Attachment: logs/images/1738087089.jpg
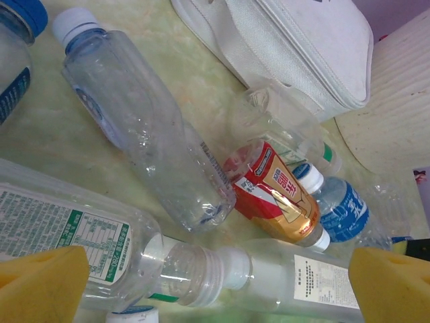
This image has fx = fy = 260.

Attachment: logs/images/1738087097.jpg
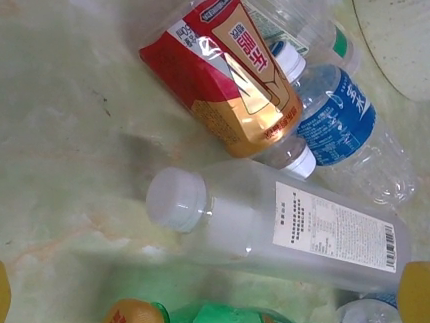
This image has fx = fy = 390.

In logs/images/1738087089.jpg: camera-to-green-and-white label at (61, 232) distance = 4.8 inches
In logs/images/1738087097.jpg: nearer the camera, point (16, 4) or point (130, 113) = Point (16, 4)
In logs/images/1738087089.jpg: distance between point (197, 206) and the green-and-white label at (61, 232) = 3.4 inches
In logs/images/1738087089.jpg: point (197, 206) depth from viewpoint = 7.3 inches
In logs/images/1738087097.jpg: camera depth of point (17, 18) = 7.5 inches
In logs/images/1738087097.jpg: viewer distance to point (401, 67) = 16.7 inches
